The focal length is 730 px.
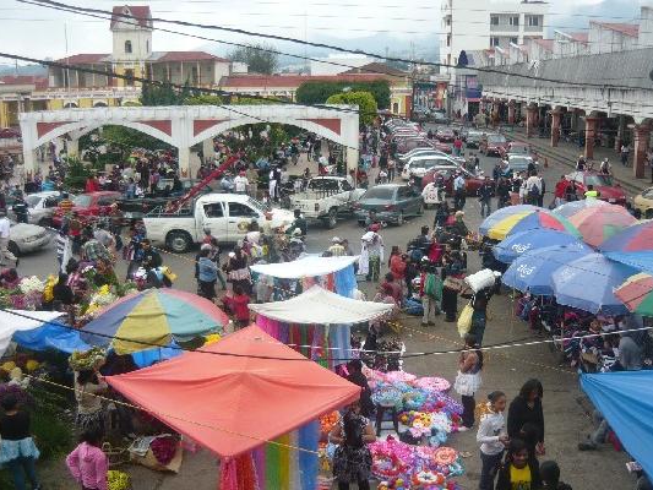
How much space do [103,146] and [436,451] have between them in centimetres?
3902

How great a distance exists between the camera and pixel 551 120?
1910 inches

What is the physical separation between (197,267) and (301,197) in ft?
26.9

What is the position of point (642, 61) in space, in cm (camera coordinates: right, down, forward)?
(1439, -834, 3312)

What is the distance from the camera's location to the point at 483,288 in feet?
38.9

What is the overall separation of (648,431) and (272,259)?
1171 cm

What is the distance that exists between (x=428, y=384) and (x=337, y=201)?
1320cm

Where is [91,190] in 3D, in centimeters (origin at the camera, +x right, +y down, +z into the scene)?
(-853, -198, 2684)

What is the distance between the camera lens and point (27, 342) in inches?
410

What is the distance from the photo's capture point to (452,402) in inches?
407

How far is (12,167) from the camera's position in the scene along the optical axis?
43299mm

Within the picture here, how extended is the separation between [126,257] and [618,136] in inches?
1253

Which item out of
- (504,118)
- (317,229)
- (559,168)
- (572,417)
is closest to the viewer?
(572,417)

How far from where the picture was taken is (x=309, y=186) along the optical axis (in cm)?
2472

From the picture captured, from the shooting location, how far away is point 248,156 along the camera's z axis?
3820 centimetres

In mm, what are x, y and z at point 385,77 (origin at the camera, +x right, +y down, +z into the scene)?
(5793, -16471, 72200)

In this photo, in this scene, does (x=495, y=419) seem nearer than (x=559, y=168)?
Yes

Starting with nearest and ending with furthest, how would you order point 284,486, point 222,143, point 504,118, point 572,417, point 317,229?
point 284,486
point 572,417
point 317,229
point 222,143
point 504,118

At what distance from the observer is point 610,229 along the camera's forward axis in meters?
14.1

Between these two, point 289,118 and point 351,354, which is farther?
point 289,118

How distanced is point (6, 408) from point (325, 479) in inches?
143

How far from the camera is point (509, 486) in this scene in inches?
279

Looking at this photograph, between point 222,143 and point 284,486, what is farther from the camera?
point 222,143
